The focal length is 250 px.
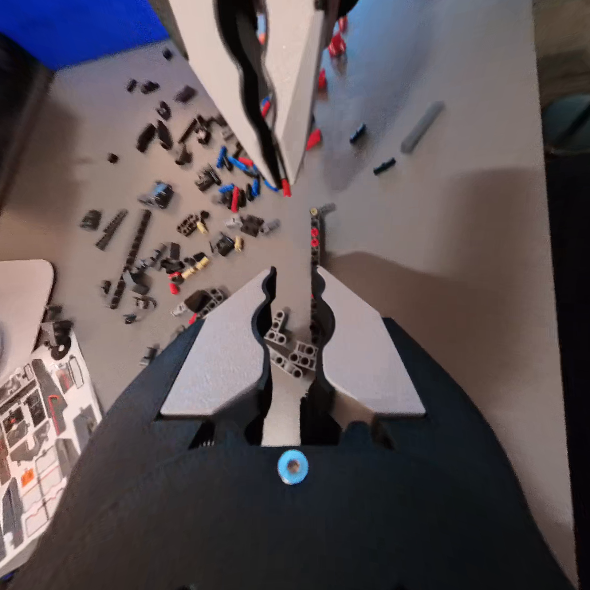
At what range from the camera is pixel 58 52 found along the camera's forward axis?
345 millimetres

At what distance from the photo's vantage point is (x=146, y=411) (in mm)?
63

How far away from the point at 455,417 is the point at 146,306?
235 millimetres

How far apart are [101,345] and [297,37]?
0.886 feet

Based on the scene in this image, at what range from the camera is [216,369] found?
0.243 feet

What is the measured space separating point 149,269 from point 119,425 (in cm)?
20.7

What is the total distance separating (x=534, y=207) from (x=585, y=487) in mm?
156

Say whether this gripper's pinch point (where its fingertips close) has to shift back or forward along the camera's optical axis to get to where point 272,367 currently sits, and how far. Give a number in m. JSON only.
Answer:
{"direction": "forward", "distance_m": 0.030}

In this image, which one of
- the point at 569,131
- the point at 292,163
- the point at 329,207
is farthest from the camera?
the point at 569,131

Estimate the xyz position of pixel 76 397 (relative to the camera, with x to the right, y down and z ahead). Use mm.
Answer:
(-198, 92, 224)

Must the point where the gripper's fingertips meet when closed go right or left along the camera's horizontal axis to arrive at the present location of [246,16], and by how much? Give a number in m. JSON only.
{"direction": "left", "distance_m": 0.023}

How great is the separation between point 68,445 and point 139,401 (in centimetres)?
23.7

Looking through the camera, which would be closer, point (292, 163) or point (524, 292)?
point (292, 163)

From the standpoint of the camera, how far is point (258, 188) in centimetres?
22.0

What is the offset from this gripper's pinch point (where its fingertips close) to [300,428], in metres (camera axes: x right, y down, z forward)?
(0.004, 0.105, 0.015)

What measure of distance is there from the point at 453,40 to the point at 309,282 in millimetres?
227

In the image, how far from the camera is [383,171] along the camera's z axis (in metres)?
0.19

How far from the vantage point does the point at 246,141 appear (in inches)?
4.87

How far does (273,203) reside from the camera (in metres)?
0.21

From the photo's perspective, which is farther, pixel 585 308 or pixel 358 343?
pixel 585 308

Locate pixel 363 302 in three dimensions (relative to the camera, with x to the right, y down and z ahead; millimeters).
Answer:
(28, 3, 103)

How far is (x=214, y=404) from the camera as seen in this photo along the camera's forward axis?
0.07m

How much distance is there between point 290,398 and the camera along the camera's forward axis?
173 mm

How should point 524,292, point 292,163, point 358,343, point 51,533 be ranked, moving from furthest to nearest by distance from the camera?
point 524,292
point 292,163
point 358,343
point 51,533

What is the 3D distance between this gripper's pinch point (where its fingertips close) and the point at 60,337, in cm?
24.8

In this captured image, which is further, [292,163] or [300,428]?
[300,428]

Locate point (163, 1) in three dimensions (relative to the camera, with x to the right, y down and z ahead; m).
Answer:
(-0.054, -0.119, 0.101)
